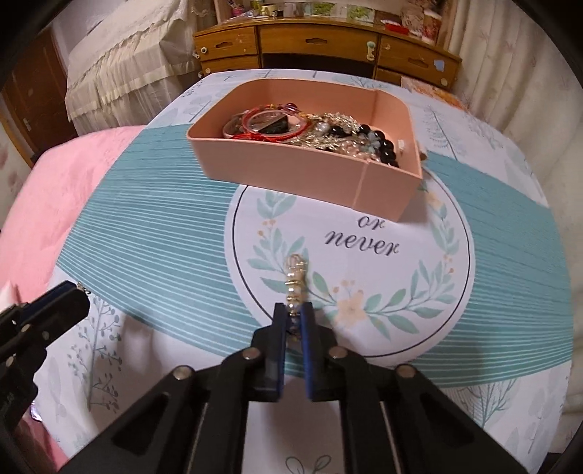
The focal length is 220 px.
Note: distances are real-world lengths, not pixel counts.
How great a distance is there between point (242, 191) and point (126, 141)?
58.6 cm

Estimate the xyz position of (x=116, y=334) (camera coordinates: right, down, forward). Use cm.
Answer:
(-13.7, 6.5, 12.3)

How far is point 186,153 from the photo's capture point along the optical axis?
205 millimetres

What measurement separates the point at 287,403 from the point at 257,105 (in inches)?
10.81

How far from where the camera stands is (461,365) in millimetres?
106

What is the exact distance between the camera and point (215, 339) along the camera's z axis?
0.12 m

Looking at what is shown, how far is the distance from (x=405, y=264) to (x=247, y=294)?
108 millimetres

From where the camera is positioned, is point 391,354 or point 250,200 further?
point 250,200

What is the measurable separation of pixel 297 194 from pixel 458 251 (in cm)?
13.9

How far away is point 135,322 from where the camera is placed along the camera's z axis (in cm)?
12.8

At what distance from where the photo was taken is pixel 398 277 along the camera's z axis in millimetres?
137

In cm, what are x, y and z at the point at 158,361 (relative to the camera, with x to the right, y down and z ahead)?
(-9.0, 7.4, 11.7)

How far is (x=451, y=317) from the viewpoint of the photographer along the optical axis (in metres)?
0.12

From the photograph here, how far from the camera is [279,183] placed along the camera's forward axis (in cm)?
16.4

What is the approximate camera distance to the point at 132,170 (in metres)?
0.20

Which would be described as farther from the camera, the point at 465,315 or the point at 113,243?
the point at 113,243

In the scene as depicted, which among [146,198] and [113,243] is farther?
[146,198]

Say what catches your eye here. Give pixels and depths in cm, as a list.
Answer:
- gold pearl pin (295, 281): 13.7 cm
- pink box (292, 171): 14.9 cm
